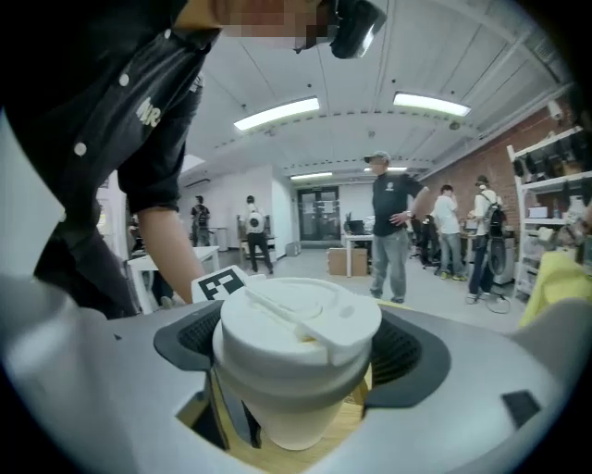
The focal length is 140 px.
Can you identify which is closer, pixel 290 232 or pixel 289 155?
pixel 289 155

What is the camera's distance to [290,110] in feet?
4.89

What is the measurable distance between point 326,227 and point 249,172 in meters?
3.48

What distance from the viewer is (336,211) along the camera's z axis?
5317mm

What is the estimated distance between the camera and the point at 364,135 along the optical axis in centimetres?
248.7

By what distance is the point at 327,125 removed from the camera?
2.28 m

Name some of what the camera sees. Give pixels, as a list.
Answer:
- lid (297, 315)

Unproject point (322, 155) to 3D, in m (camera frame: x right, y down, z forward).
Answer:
(0.799, -2.188, 3.579)

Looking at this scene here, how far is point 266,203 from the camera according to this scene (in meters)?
3.96

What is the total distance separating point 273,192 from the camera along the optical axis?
3938mm

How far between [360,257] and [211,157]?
4349 millimetres

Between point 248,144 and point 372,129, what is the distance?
8.924 ft

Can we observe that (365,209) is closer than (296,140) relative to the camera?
No

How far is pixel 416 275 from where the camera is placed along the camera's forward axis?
2.13 meters

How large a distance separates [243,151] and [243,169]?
101.7cm

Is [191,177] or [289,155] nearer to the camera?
[289,155]

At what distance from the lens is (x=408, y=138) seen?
7.372ft

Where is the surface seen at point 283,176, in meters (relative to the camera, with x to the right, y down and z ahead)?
(-0.354, -1.998, 4.618)
